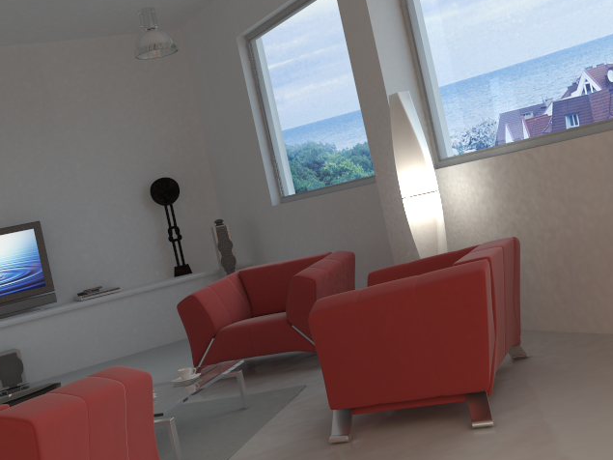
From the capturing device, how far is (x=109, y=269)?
31.7 ft

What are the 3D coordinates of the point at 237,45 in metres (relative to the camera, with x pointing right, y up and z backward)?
(-0.72, 1.92, -8.89)

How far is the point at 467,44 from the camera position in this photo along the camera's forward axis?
5.92 metres

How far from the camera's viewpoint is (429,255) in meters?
5.94

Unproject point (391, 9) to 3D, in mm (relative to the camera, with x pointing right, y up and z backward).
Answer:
(646, 1677, -6417)

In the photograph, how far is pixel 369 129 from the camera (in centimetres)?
665

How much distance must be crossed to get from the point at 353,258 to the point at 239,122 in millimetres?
2986

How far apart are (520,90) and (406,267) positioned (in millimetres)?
1495

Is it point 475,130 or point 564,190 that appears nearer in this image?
point 564,190

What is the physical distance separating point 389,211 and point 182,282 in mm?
3469

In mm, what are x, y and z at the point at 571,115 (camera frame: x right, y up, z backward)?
(1642, 707, -5210)

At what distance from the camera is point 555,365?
4.71 meters

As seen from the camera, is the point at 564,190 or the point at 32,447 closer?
the point at 32,447

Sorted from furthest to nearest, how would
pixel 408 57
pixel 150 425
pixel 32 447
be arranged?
pixel 408 57
pixel 150 425
pixel 32 447

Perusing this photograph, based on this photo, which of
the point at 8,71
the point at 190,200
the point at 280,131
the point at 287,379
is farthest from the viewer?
the point at 190,200

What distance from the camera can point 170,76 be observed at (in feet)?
33.2

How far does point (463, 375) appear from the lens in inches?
158

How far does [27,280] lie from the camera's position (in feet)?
29.6

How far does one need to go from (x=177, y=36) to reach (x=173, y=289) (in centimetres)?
307

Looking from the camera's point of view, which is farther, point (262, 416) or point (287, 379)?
point (287, 379)

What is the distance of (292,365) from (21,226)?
13.1ft

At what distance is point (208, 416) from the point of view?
17.6 ft

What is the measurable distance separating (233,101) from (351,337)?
5.53 m
